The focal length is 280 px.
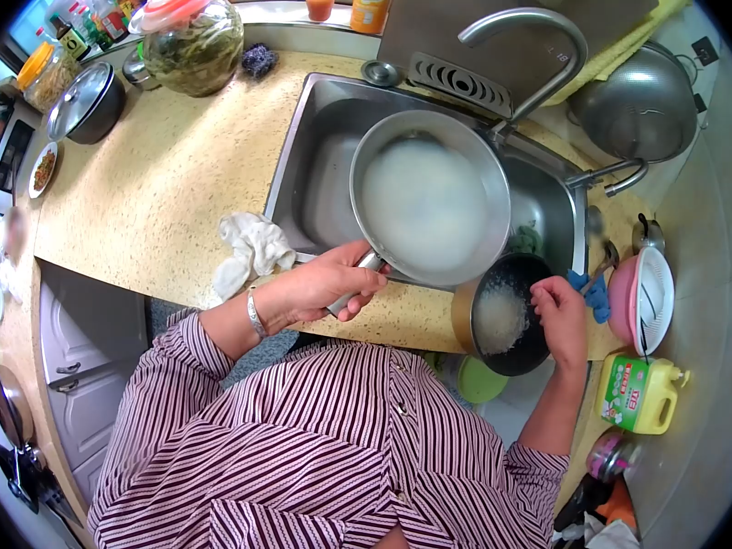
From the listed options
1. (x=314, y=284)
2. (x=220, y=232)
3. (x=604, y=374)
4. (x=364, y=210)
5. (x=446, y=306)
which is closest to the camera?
(x=314, y=284)

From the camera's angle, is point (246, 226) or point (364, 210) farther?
point (246, 226)

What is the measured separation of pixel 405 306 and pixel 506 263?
21.6 cm

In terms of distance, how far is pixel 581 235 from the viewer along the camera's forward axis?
57.0 cm

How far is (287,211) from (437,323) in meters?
0.336

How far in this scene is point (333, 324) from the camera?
470 mm

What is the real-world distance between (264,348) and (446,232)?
1.067 metres

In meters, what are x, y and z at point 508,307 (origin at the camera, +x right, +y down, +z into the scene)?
(0.266, 0.062, 0.479)

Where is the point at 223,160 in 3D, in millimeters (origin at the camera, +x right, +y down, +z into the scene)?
(-265, -214, 447)

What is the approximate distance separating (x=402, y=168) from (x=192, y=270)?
394mm

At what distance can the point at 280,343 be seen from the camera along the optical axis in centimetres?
119.1

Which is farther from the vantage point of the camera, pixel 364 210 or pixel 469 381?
pixel 469 381

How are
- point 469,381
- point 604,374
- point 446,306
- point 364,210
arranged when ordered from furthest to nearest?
point 469,381 → point 604,374 → point 446,306 → point 364,210

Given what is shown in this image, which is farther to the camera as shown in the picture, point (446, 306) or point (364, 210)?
point (446, 306)

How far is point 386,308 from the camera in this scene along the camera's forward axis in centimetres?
48.2

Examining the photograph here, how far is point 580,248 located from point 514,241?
0.657 feet

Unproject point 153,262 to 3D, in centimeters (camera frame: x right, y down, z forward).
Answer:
(-40.2, -2.3, 42.2)

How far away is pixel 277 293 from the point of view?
29.1cm

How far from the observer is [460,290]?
472mm

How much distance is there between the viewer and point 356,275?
29.8 centimetres

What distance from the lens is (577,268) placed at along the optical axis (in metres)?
0.571

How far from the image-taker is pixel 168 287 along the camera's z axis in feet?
1.399

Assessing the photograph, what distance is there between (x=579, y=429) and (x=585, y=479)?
267 millimetres
